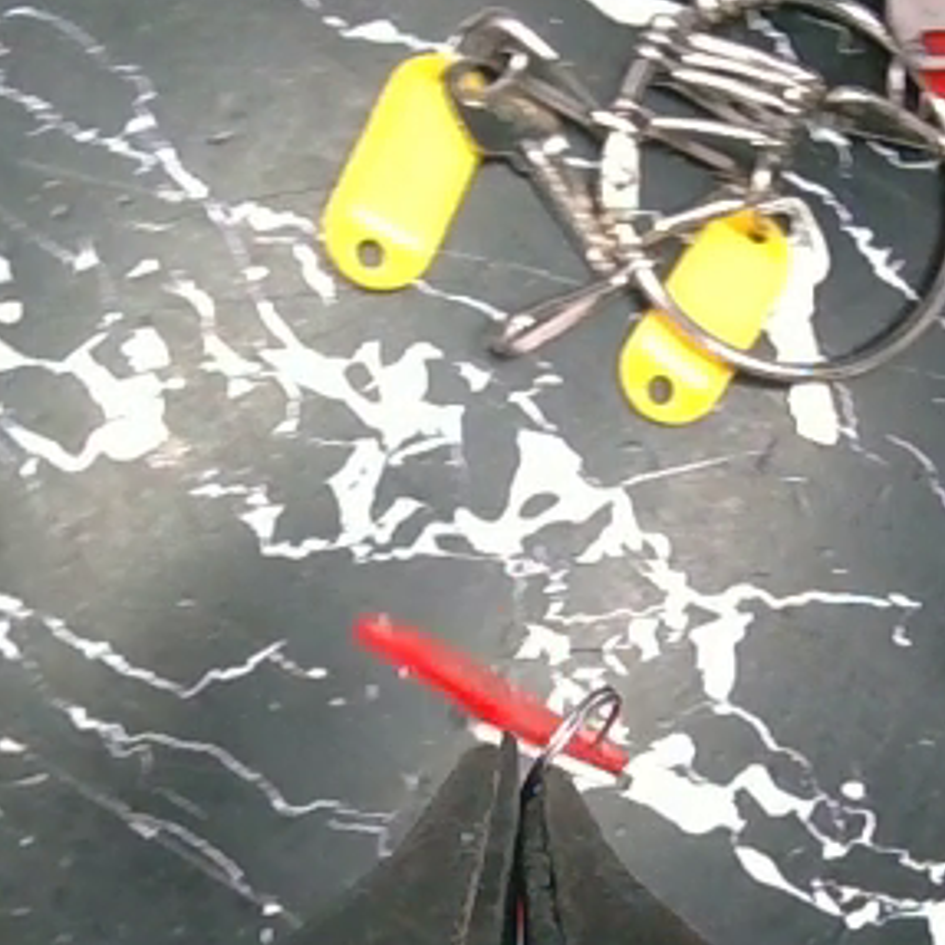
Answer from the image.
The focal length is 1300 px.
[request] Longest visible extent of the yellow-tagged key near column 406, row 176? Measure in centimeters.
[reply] 4.1 cm.
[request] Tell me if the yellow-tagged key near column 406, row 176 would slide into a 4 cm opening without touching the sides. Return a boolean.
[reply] True
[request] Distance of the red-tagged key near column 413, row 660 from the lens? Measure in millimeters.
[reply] 259 mm.
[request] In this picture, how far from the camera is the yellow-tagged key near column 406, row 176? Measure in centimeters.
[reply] 25.2 cm.
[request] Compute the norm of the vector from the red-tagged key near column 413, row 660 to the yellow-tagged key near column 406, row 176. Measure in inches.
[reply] 3.7 in.
